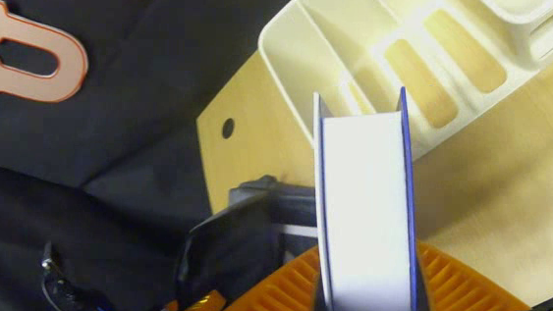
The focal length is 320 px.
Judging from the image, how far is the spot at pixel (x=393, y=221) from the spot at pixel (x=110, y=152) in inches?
38.9
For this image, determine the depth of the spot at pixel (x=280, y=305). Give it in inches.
3.9
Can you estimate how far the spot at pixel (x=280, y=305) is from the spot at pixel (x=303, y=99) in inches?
13.4
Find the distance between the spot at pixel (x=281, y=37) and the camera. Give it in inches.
16.1
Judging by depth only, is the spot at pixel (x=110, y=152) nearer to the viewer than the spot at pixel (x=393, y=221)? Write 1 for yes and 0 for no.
0
